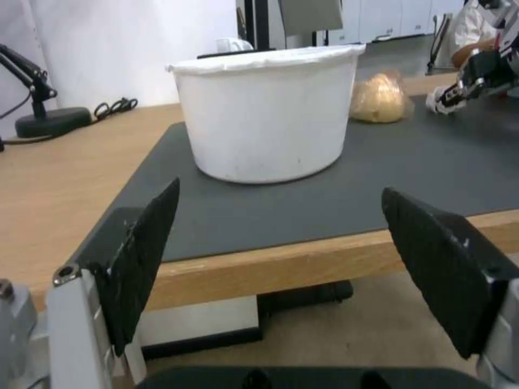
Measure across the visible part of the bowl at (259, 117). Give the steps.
Real size: about 17.7 cm
Endpoints: (184, 123), (348, 111)
Apparent size = sqrt((348 - 184)^2 + (123 - 111)^2) = 164 px
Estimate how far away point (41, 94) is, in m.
0.58
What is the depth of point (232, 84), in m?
0.23
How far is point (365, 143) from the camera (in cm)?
35.2
